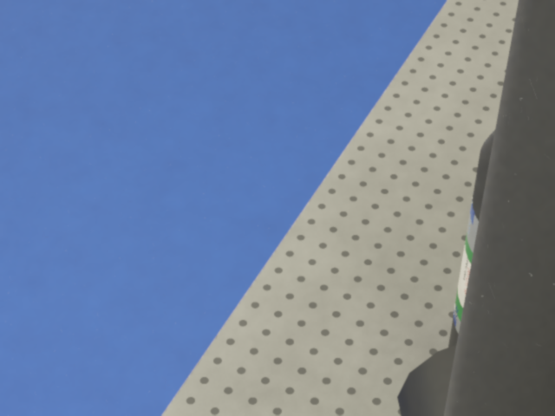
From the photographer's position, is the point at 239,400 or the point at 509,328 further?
the point at 239,400

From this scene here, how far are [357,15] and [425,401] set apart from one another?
2101 mm

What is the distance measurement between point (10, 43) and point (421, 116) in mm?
1737

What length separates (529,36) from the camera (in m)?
0.390

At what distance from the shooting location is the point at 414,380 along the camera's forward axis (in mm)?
617

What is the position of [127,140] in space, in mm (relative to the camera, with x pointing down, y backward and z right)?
(-134, -2346, -300)

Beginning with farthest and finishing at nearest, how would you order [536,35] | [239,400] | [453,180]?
[453,180]
[239,400]
[536,35]

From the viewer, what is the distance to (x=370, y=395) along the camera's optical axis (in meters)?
0.803

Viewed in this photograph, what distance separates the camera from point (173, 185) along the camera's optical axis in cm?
225.6

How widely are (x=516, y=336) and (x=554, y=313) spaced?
0.026 metres

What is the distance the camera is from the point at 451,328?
811 millimetres

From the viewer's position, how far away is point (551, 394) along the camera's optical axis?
49.3 centimetres

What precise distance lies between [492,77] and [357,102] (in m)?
1.389

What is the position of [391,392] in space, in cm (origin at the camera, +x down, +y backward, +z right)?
(12.6, -80.5, 7.8)

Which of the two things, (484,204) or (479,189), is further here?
(479,189)

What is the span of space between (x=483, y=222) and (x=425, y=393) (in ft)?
0.537

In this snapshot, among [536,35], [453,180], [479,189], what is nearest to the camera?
[536,35]

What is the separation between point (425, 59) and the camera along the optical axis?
1058mm

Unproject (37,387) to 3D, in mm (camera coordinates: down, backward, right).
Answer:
(295, -1928, -393)

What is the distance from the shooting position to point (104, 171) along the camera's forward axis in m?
2.285

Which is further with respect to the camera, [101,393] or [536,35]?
[101,393]

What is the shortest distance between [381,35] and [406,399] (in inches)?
79.60

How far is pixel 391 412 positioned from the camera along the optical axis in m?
0.793
